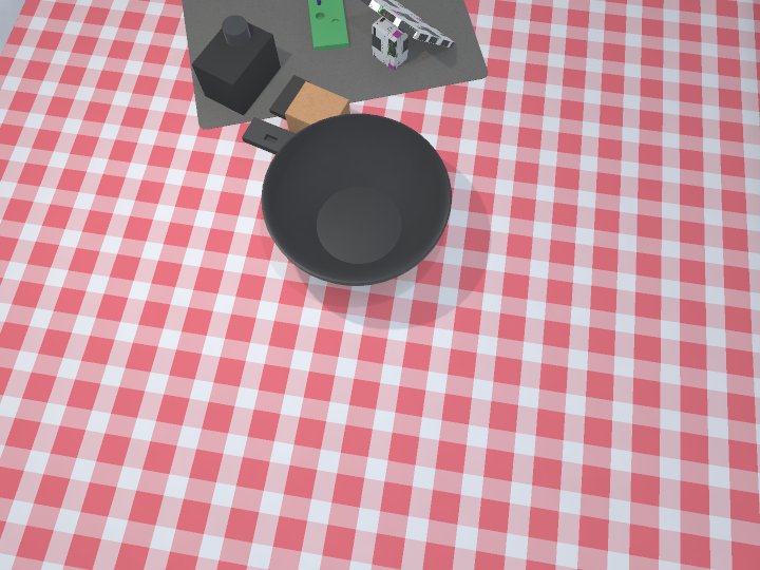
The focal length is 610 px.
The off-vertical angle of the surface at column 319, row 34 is 90 degrees.
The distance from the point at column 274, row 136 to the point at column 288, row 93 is 77 mm.
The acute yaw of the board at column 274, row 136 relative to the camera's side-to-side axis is 25 degrees.
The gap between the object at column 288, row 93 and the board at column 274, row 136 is 20 mm.
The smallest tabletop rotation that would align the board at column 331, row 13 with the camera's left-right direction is 82 degrees.
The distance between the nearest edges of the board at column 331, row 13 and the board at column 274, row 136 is 147 mm.
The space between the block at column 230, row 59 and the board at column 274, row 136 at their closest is 20 mm.
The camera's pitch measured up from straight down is 20 degrees.
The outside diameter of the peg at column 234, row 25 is 34 mm.
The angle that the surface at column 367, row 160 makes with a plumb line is 42 degrees.
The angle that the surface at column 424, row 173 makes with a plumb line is 31 degrees.
